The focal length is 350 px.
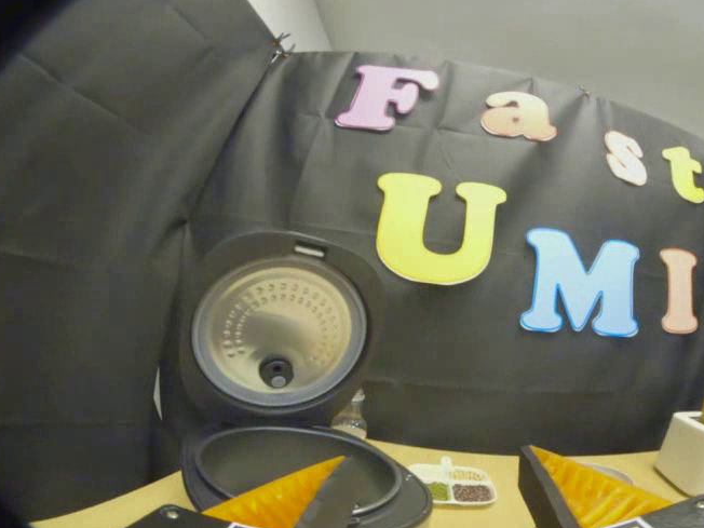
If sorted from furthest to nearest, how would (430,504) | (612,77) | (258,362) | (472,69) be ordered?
(612,77) → (472,69) → (258,362) → (430,504)

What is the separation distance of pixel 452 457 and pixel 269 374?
0.536m

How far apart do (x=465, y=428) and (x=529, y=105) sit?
1.188 metres

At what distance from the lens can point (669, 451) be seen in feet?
1.264

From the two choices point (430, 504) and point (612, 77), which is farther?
point (612, 77)

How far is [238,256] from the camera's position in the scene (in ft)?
1.140

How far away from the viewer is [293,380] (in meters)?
0.418

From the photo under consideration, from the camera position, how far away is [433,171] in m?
0.937

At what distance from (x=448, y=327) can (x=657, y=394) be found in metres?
0.731

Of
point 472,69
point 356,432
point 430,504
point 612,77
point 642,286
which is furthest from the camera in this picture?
point 612,77

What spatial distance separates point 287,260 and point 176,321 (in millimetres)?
645

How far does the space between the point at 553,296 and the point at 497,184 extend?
0.396m

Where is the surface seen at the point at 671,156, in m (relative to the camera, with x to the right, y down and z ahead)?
(1.166, -0.524, 0.832)

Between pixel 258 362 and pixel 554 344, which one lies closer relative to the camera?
pixel 258 362

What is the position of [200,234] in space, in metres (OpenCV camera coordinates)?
(-0.431, -0.097, 0.904)

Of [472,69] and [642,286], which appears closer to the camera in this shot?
[642,286]

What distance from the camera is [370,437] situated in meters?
0.785

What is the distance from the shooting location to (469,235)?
86.0 centimetres

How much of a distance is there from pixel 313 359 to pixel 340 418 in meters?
0.176

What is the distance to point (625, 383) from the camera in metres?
0.699

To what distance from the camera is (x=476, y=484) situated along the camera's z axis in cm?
48.8

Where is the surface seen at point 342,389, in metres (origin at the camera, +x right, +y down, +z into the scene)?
(-0.019, 0.193, 0.446)

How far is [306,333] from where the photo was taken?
1.393ft
